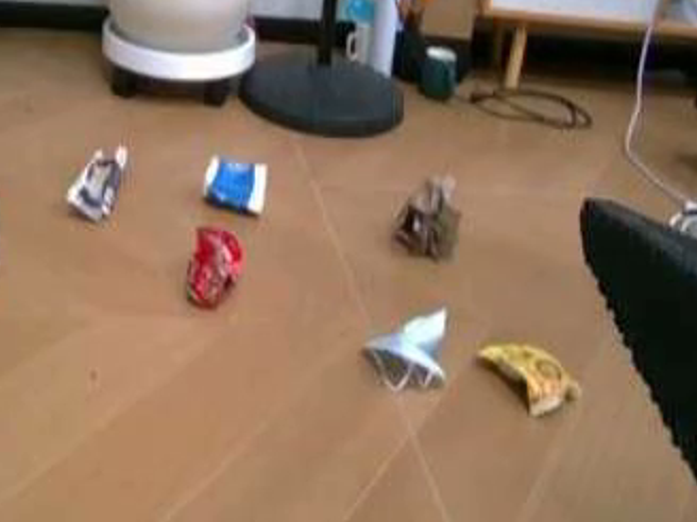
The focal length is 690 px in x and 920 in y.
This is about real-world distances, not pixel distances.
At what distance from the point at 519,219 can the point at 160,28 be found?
2.753 feet

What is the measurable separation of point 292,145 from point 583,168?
67.8cm

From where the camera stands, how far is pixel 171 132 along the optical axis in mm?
1481

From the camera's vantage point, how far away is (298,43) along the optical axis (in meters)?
2.135

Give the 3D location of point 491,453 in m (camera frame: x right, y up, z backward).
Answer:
(0.172, -0.179, -0.914)

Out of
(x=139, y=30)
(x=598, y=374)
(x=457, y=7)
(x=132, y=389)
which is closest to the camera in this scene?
(x=132, y=389)

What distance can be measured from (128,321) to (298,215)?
1.387 ft

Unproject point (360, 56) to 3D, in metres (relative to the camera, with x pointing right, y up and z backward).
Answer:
(0.028, 0.447, -1.999)

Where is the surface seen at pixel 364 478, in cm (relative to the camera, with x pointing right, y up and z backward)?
(1.4, -19.2, -83.8)

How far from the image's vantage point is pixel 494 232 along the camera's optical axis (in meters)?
1.381

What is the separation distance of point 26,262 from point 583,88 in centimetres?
171.3

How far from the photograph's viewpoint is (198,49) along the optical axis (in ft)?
5.127

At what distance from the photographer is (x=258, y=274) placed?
112.1 centimetres

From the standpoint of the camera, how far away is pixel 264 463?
0.821 meters

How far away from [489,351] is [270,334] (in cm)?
31.5

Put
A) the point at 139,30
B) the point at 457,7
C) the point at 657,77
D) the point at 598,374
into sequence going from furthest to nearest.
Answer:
the point at 657,77
the point at 457,7
the point at 139,30
the point at 598,374

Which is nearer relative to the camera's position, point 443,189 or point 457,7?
point 443,189

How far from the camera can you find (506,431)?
0.952 metres

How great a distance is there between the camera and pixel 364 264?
3.951 ft

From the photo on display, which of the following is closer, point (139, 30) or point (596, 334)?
point (596, 334)

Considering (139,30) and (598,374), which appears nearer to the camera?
(598,374)

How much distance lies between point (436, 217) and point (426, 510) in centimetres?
48.6

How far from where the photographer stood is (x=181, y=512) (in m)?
0.738
